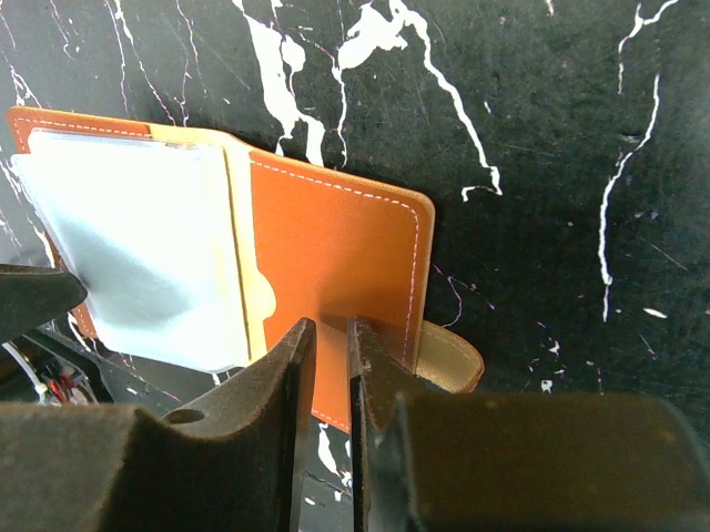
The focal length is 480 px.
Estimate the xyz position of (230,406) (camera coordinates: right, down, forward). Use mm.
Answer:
(-20, 23, 78)

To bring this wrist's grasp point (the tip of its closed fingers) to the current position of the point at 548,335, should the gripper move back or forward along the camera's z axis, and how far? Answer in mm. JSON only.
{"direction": "back", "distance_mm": 26}

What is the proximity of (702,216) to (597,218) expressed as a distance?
0.019 meters

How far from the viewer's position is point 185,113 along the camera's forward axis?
0.522ft

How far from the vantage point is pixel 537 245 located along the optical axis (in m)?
0.114

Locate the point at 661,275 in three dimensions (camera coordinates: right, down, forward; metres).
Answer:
(0.065, 0.002, 0.102)

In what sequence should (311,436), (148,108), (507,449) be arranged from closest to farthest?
(507,449), (148,108), (311,436)

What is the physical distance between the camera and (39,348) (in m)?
0.375

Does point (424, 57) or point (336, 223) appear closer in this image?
point (424, 57)

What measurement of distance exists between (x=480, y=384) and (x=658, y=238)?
66mm

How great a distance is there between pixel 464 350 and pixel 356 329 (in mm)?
34

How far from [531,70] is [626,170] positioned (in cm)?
2.8

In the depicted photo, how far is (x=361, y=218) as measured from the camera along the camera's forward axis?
0.436ft

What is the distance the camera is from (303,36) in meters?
0.122

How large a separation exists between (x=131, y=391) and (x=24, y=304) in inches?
6.73

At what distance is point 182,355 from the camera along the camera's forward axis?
198 millimetres

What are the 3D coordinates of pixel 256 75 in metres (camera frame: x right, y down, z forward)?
(-0.028, -0.054, 0.136)

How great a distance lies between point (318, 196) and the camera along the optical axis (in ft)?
0.451

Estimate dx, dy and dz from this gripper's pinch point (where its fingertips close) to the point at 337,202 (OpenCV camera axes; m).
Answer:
(0.003, -0.037, -0.014)

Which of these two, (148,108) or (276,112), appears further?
(148,108)

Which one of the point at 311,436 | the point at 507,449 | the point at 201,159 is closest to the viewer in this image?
the point at 507,449

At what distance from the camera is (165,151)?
150mm

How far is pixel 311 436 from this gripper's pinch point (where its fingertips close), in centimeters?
8.6

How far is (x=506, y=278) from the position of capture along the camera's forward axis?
0.123 metres

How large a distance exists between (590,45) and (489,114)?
0.023 meters

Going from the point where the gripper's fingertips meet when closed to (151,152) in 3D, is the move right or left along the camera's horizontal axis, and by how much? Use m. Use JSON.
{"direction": "left", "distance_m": 0.056}

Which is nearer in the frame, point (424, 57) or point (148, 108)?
point (424, 57)
